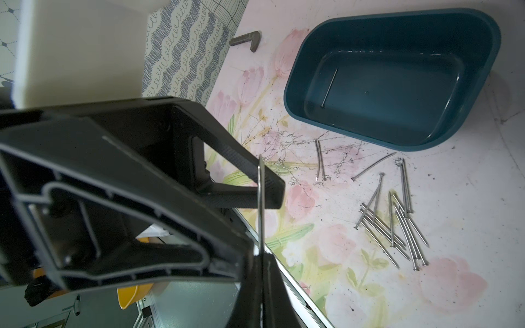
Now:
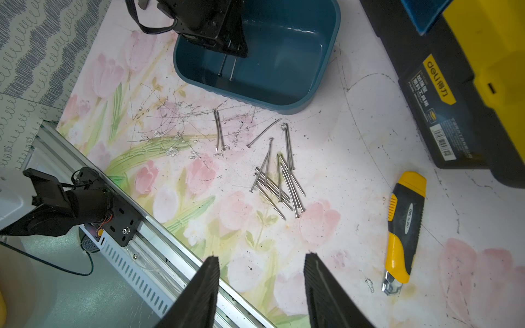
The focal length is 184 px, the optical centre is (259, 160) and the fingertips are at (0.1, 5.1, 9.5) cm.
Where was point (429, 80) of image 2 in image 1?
out of view
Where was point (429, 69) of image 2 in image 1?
out of view
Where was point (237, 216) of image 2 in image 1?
[337, 250]
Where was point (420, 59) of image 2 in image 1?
out of view
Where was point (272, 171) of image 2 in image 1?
[381, 210]
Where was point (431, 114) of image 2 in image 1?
out of view
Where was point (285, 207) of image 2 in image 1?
[399, 253]
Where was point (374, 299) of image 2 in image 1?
out of view
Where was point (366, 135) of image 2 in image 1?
out of view
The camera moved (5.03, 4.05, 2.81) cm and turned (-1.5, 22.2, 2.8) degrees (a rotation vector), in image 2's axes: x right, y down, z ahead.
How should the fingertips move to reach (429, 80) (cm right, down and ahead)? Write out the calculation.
Match in image 1: out of view, so can't triangulate
Estimated depth: about 20.5 cm
Right of the camera: about 19.0 cm
Down from the camera: about -8.3 cm
Offset = (right, down, depth) - fingertips = (19.0, -8.3, 20.5) - (0.1, 5.1, 9.5) = (18.9, -13.4, 11.0) cm
If I closed now, would that point be between the fingertips? no
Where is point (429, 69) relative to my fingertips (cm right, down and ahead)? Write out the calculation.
Match in image 1: out of view, so can't triangulate
Estimated depth: about 20.0 cm
Right of the camera: about 18.5 cm
Down from the camera: about -9.3 cm
Offset = (right, down, depth) - fingertips = (18.5, -9.3, 20.0) - (0.1, 5.1, 9.5) = (18.4, -14.4, 10.5) cm
If I closed now, would that point be between the fingertips? no
